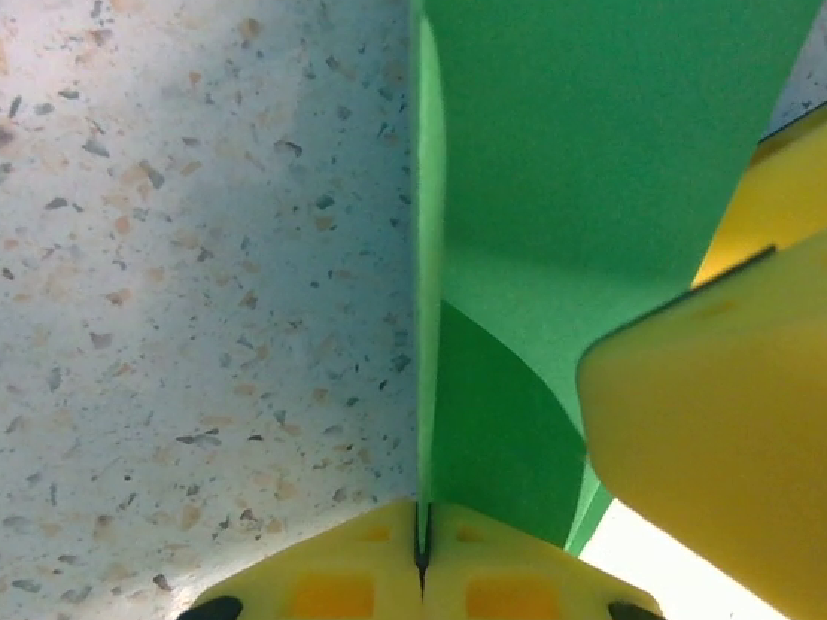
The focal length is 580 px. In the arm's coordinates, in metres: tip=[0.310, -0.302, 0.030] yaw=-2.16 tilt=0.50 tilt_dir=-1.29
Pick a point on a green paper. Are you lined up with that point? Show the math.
Green paper: at (610, 93)
Where the gripper would land: (392, 494)
Offset right in the picture ≈ 0.035 m
Offset up in the picture ≈ 0.072 m
Picture right, in the arm's axes = (cos(yaw), sin(yaw)) = (cos(-2.16), sin(-2.16)) = (-0.556, -0.831)
Picture up, in the arm's axes = (-sin(yaw), cos(yaw)) = (0.831, -0.556)
Move = offset right · picture right + offset up · picture up = 0.035 · (-0.556, -0.831) + 0.072 · (0.831, -0.556) = (0.040, -0.069) m
Target = tip + move = (0.310, -0.302) + (0.040, -0.069) = (0.350, -0.371) m
Length of the move = √(0.040² + (-0.069)²) = 0.080 m
Lined up (within 0.02 m)? 0.080 ≥ 0.02, so no
